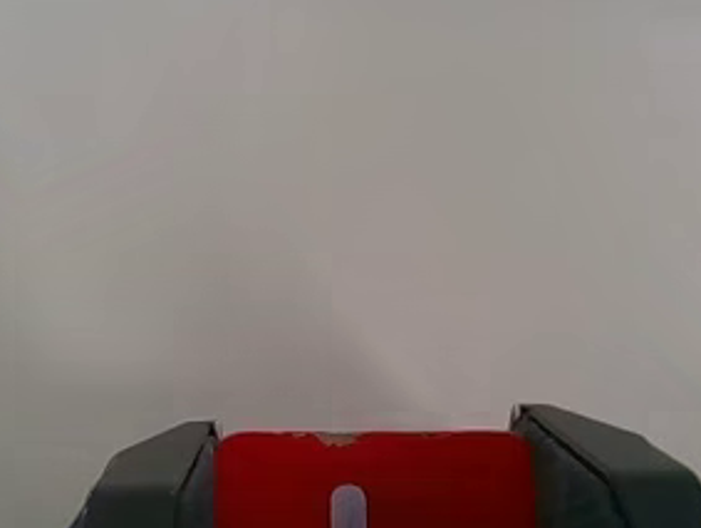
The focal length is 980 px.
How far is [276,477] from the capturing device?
90 mm

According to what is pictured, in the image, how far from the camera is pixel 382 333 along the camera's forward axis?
13.6 cm

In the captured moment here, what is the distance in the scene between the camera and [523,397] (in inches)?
5.11

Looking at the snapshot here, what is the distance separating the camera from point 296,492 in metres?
0.09

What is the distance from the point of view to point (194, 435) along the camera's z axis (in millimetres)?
93

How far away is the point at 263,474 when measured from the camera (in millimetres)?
90

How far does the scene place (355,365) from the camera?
13.3 centimetres
